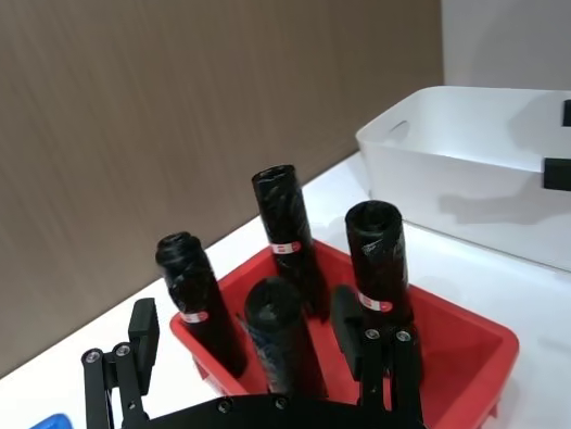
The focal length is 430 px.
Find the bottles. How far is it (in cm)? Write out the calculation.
Position in the image: (281, 340)
Endpoints: (255, 348), (308, 333)
Size in the image = sqrt((308 - 255)^2 + (348 - 333)^2) = 55 px
Actual size: about 3.7 cm
Distance = focal length * actual size / size in the image = 430 * 3.7 / 55 = 28.9 cm
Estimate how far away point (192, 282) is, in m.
0.364
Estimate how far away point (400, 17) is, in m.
0.751
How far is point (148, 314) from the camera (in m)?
0.181
